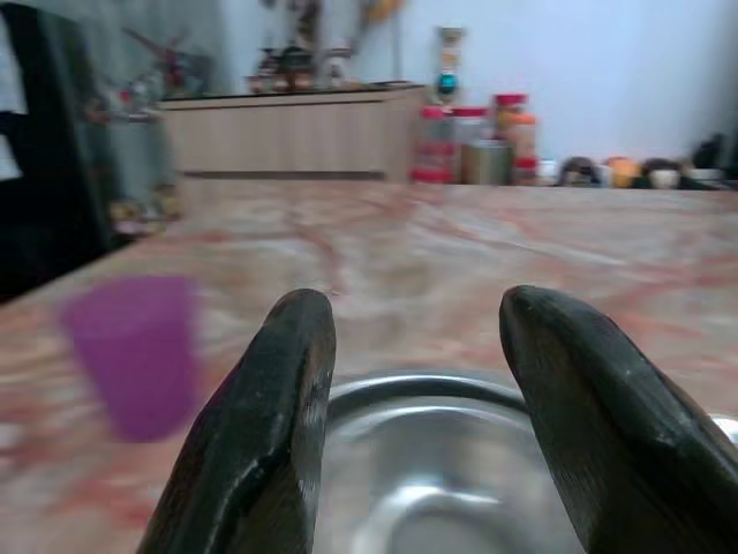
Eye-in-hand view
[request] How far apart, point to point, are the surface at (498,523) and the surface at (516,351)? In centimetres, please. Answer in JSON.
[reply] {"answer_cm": 14.5}
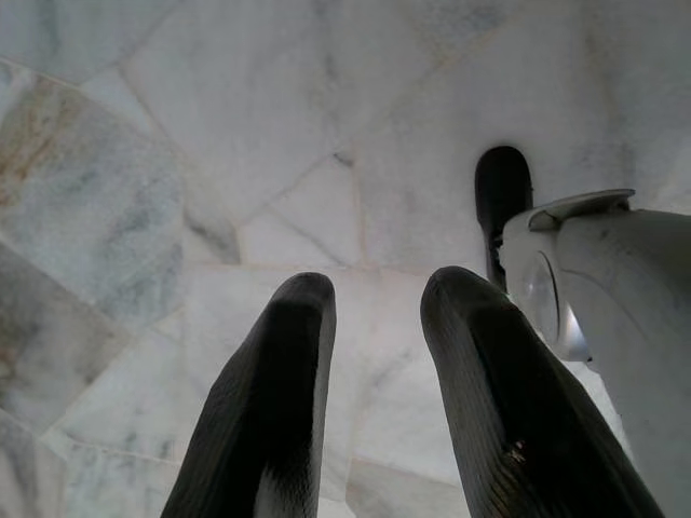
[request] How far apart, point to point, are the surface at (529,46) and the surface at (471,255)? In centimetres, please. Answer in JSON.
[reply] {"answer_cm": 28.7}
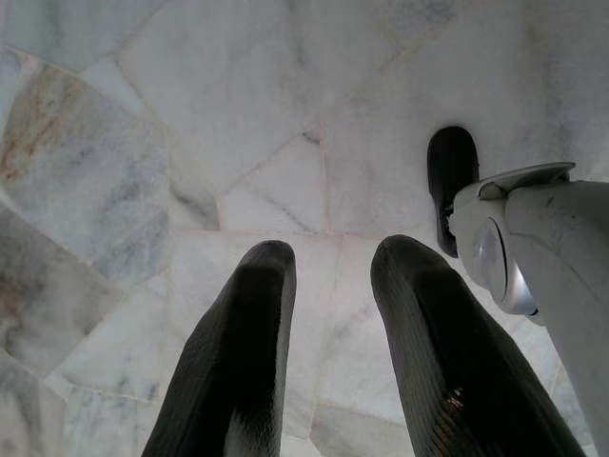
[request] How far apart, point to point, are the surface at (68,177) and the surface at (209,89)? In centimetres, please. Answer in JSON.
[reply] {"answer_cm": 34.9}
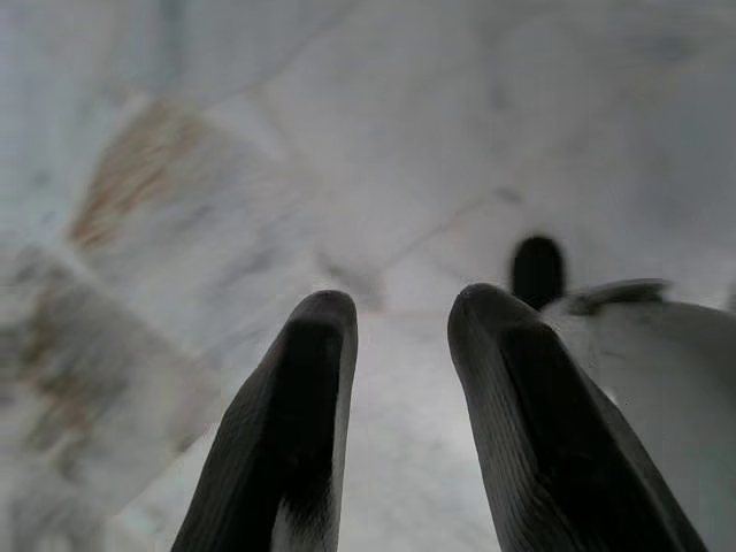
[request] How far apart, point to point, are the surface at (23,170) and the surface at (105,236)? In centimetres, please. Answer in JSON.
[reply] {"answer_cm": 20.0}
